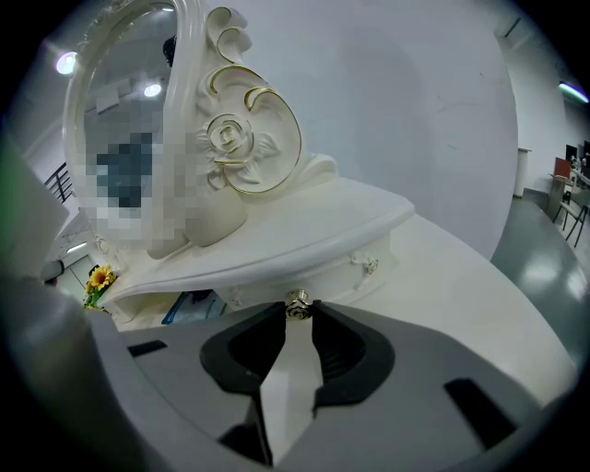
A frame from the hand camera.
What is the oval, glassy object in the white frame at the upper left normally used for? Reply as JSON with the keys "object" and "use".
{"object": "mirror", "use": "looking at one's reflection"}

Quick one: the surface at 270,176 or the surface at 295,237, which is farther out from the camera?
surface at 270,176

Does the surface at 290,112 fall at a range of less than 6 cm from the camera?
no

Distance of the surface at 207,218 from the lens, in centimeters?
11.4

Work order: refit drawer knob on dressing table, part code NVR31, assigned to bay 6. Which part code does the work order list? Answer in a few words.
NVR31

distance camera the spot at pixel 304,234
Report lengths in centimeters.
8.6

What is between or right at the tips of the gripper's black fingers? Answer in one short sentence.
A small, ornate metallic knob is at the fingertips.

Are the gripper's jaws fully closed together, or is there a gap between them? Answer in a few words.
Partly open, with a gap

